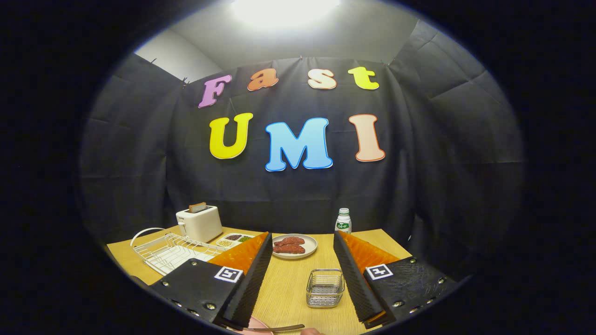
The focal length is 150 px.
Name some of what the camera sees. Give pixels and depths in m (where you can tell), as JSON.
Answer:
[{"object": "white toaster", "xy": [199, 223], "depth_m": 0.481}, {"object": "small metal mesh basket", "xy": [325, 288]}, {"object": "wooden table", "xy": [288, 284], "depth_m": 0.304}, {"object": "pink plate", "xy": [257, 324]}, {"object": "small bottle", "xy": [343, 221], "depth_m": 0.473}, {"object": "white wire dish rack", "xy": [167, 250]}]

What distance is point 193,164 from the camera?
0.776 meters

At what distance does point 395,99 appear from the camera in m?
0.689

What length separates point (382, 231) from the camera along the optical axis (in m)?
0.597

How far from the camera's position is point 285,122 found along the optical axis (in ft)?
2.477

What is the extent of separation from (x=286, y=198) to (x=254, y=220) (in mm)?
220

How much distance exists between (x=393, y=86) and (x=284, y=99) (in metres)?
0.703

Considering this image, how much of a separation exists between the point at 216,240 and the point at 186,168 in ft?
1.868

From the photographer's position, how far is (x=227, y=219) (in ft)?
2.458

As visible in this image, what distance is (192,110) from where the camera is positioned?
31.13 inches

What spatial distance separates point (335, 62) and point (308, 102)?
489 millimetres

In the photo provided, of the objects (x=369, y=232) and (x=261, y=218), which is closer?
(x=369, y=232)

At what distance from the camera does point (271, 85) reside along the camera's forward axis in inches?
31.01

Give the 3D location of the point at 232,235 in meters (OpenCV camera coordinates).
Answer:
(-0.327, 0.332, 0.610)

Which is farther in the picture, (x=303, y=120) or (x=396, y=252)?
(x=303, y=120)

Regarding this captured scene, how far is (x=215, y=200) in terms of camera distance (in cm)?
76.0

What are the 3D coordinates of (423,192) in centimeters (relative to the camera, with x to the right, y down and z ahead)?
(61.1, 11.2, 59.0)

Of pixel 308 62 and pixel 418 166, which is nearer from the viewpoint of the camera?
pixel 418 166
